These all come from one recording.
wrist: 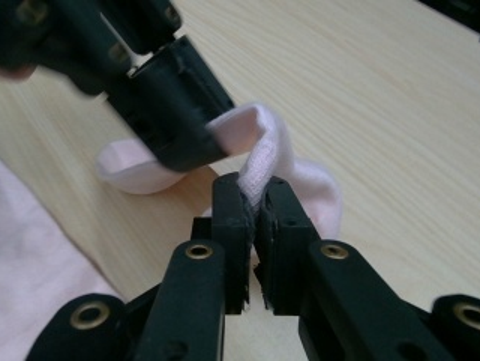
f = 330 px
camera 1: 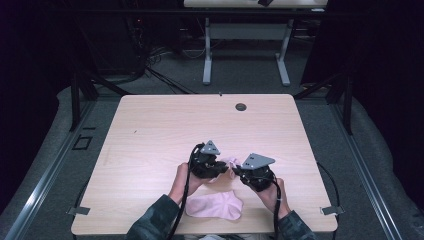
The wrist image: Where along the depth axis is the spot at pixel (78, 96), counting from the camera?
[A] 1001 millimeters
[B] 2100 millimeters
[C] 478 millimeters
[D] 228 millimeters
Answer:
D
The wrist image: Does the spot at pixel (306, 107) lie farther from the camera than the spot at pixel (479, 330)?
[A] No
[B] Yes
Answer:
B
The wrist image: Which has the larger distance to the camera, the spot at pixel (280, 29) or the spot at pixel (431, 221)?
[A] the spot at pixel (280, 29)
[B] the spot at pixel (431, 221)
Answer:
A
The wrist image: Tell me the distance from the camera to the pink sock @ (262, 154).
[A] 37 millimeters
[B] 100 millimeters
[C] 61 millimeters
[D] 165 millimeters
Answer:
B
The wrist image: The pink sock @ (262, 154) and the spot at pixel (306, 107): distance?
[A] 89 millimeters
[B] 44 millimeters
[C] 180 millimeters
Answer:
C
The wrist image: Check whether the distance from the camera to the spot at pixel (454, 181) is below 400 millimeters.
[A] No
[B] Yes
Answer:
B
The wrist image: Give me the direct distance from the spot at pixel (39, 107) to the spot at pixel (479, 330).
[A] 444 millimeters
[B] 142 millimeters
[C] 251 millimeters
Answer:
C
